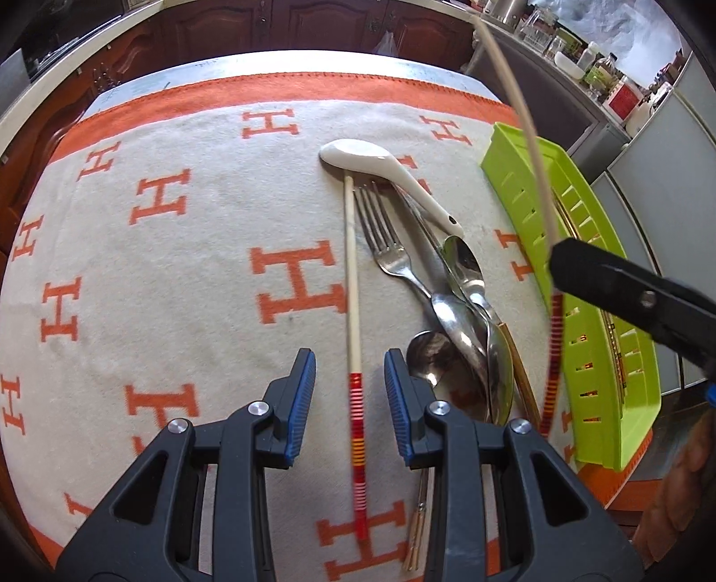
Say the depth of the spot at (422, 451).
The camera is 6.6 cm from the spot at (422, 451).
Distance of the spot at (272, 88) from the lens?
I'd say 22.7 cm.
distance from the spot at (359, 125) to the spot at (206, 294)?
The distance is about 18.8 cm.
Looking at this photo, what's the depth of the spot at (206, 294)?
Estimated at 13.4 cm.
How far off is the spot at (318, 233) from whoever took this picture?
The camera is 16.2 cm from the spot at (318, 233).
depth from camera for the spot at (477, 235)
18.6 cm.
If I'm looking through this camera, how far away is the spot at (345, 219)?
Maybe 17.0 cm.
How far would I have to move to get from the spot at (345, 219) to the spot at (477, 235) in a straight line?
About 9.9 cm apart.
